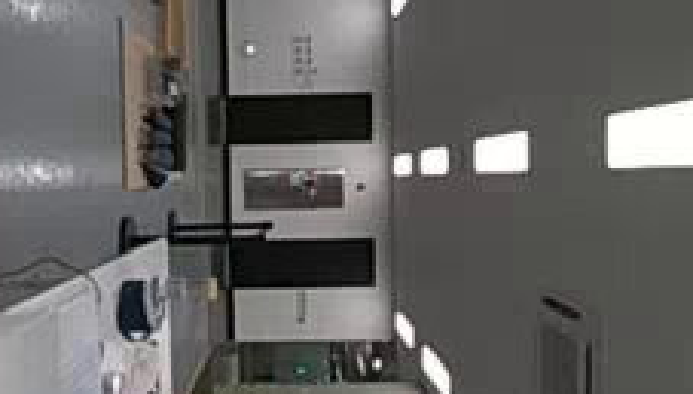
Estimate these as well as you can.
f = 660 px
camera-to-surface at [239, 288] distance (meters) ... 8.0
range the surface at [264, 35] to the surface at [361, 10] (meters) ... 1.4
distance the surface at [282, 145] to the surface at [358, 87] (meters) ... 1.3
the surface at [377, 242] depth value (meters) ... 8.7
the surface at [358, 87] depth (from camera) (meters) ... 8.6
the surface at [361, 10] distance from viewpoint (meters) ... 8.8
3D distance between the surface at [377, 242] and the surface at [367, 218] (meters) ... 0.3
